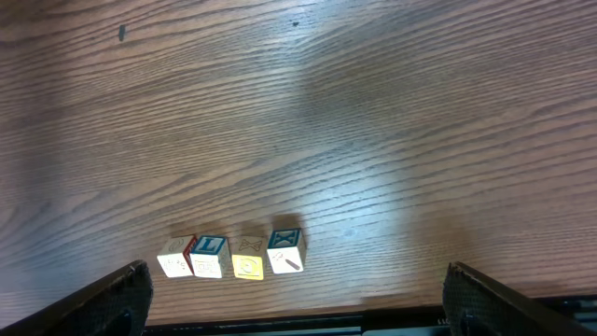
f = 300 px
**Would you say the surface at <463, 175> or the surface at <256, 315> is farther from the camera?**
the surface at <256, 315>

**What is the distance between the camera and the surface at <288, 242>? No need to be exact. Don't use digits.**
twenty-nine centimetres

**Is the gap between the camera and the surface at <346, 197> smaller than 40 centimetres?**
yep

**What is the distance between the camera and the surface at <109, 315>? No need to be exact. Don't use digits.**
eight centimetres

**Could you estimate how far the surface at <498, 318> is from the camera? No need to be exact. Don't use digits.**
seven centimetres

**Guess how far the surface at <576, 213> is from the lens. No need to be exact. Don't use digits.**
twenty-six centimetres

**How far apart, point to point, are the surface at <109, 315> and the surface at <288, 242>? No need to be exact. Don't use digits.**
twenty-two centimetres

